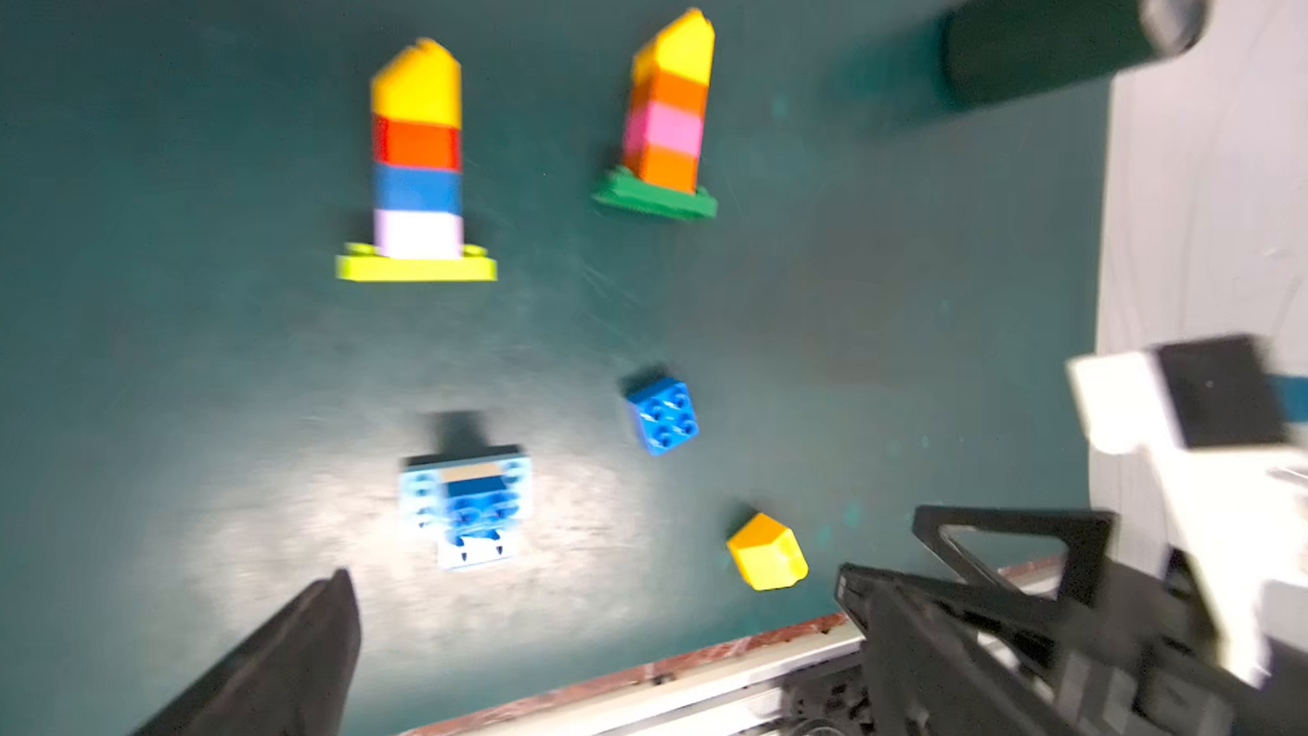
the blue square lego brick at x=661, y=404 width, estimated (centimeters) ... 3
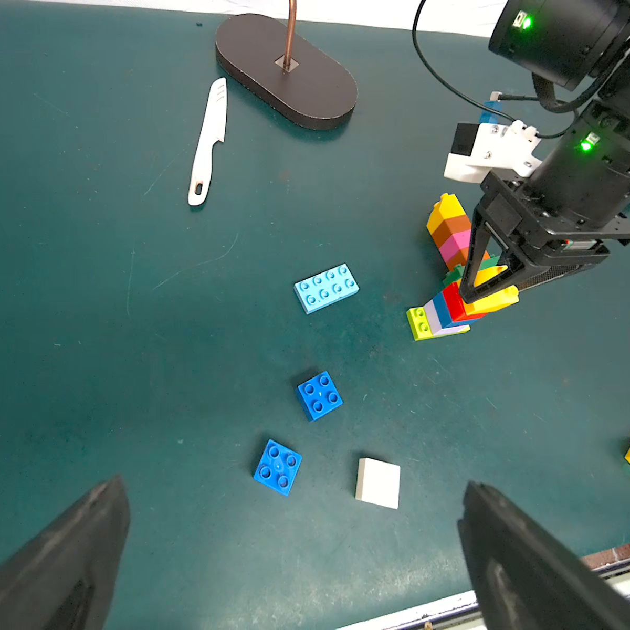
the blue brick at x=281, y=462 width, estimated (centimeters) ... 3
